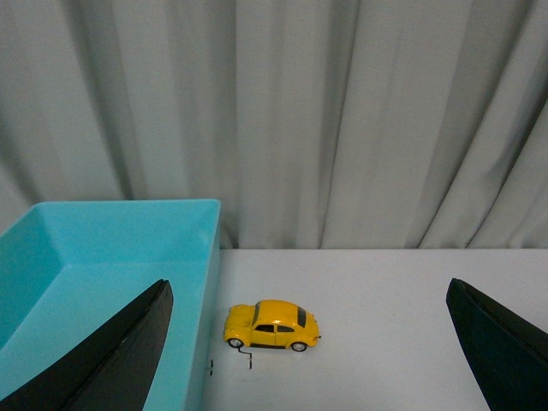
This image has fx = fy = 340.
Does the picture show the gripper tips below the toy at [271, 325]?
No.
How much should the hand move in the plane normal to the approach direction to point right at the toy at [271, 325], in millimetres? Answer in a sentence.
To line the gripper up with the toy at [271, 325] in its own frame, it should move 11 millimetres to the left and 217 millimetres down.
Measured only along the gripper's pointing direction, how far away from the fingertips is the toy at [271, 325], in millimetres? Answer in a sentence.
Moving straight along its axis, the tool tip reaches the level of the toy at [271, 325] after 175 millimetres.
